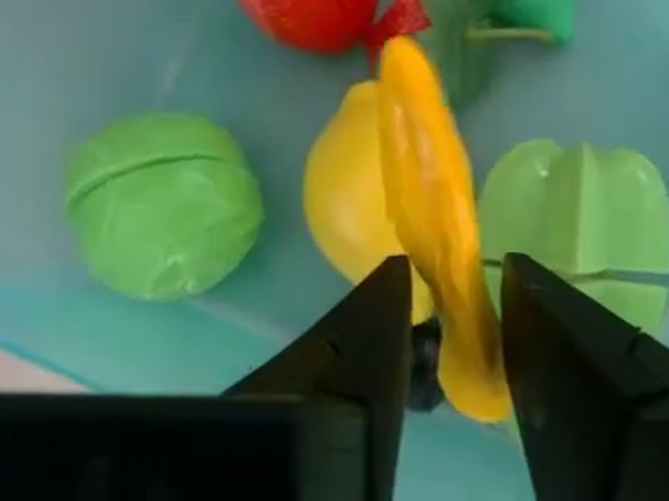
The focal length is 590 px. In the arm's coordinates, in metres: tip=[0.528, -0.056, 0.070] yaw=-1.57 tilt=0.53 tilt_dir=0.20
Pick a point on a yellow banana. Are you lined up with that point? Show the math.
Yellow banana: pixel (432, 223)
Where the gripper would land: (458, 281)
Gap right in the image ≈ -0.004 m
Gap up in the image ≈ 0.009 m
Image right, in the arm's axes = (cos(yaw), sin(yaw)) = (cos(-1.57), sin(-1.57)) = (0.001, -1.000)
Image up, in the arm's axes = (-sin(yaw), cos(yaw)) = (1.000, 0.001)
Move = gap right · image right + gap up · image up = -0.004 · (0.001, -1.000) + 0.009 · (1.000, 0.001) = (0.009, 0.004) m
Target = tip + move = (0.528, -0.056) + (0.009, 0.004) = (0.537, -0.052) m
Length of the move = √(0.009² + 0.004²) = 0.010 m
Lined up (within 0.02 m)? 0.010 < 0.02, so yes
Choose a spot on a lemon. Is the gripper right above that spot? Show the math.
Lemon: pixel (340, 200)
Where the gripper would land: (458, 281)
Gap right in the image ≈ -0.029 m
Gap up in the image ≈ 0.019 m
Image right, in the arm's axes = (cos(yaw), sin(yaw)) = (cos(-1.57), sin(-1.57)) = (0.001, -1.000)
Image up, in the arm's axes = (-sin(yaw), cos(yaw)) = (1.000, 0.001)
Move = gap right · image right + gap up · image up = -0.029 · (0.001, -1.000) + 0.019 · (1.000, 0.001) = (0.019, 0.029) m
Target = tip + move = (0.528, -0.056) + (0.019, 0.029) = (0.547, -0.027) m
Length of the move = √(0.019² + 0.029²) = 0.035 m
Lined up (within 0.02 m)? 0.035 ≥ 0.02, so no
